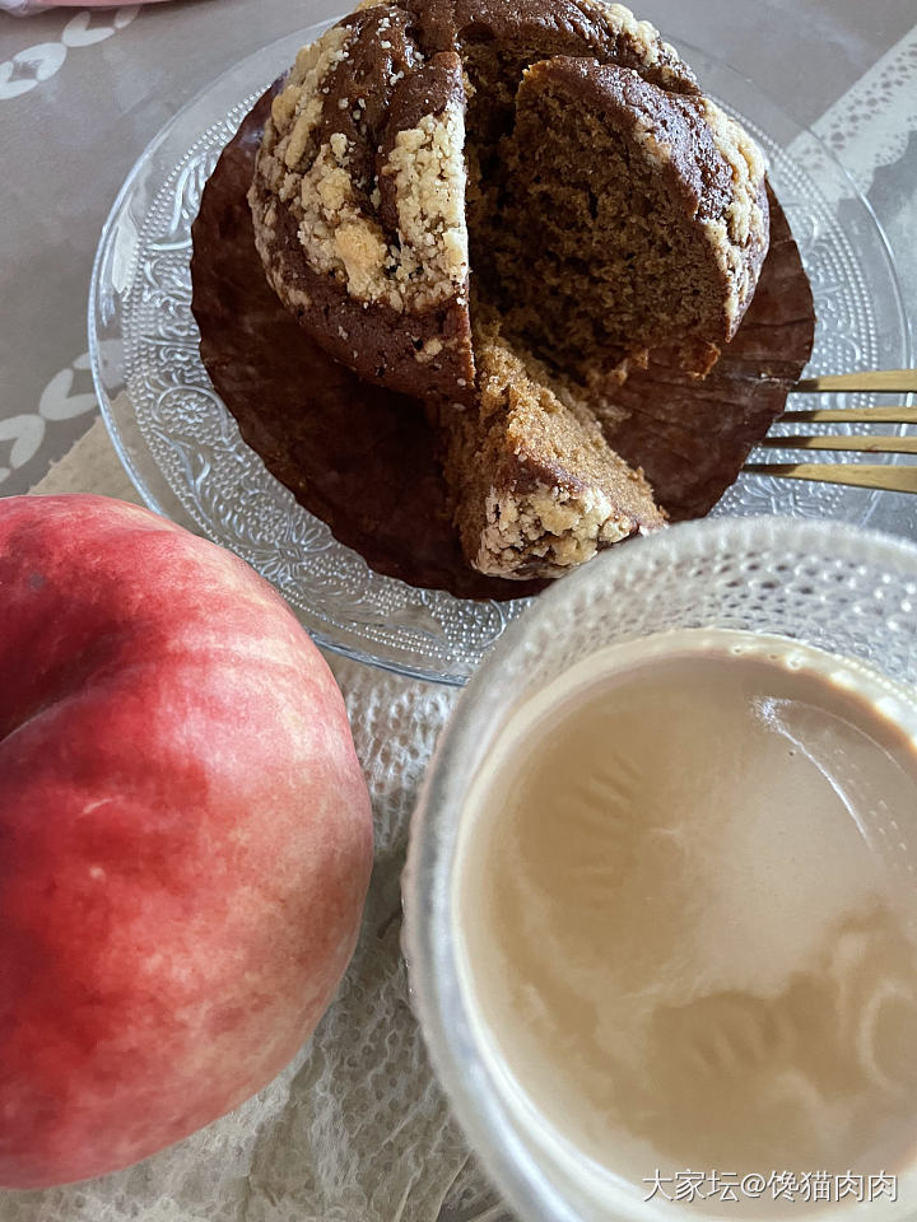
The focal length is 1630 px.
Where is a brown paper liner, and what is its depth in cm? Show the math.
Position in the image: (395, 433)
Edge pixels: (212, 377), (767, 428)
Apparent size = sqrt((767 - 212)^2 + (428 - 377)^2) = 557 px
Real size ≈ 10.6 cm
Depth = focal length * real size / apparent size = 1630 * 10.6 / 557 = 31.0 cm
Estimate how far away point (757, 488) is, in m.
0.322
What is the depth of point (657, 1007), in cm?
23.5
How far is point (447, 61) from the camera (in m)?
0.282
